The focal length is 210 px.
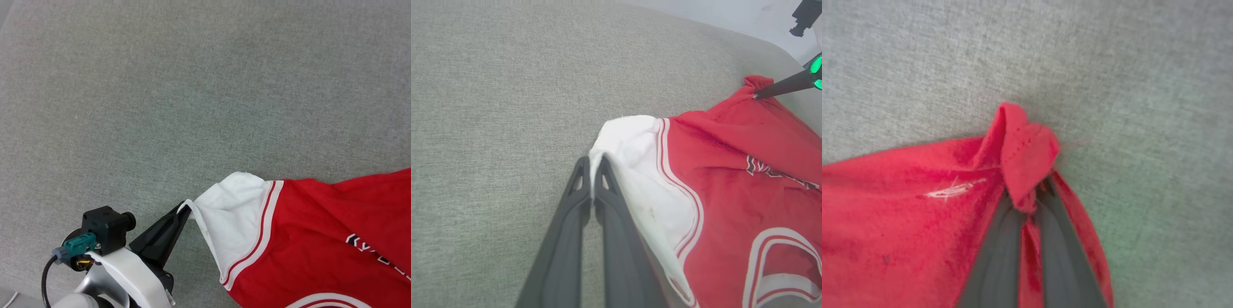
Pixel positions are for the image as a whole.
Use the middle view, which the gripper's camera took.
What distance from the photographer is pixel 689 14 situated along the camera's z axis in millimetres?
618

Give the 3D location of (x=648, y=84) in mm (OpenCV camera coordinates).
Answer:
(38, -84, 250)

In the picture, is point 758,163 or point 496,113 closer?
point 496,113

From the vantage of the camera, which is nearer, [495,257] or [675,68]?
[495,257]

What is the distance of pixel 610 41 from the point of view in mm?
267

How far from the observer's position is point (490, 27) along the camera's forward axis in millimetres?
207

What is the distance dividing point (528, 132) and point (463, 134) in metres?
0.048

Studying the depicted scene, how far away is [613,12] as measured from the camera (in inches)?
12.47

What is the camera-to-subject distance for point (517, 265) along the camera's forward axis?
13.3cm

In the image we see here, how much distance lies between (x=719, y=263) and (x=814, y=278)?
130 mm

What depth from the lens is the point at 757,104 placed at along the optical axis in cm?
30.5

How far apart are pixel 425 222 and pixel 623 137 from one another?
157 millimetres

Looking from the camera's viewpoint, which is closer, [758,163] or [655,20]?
[758,163]

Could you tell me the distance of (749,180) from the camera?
0.233m

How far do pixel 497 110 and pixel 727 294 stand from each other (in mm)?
242

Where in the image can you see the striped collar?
(785, 265)

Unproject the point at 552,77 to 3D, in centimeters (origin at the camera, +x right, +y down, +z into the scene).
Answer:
(-6.5, -7.7, 20.2)

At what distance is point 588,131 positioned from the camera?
0.623 ft
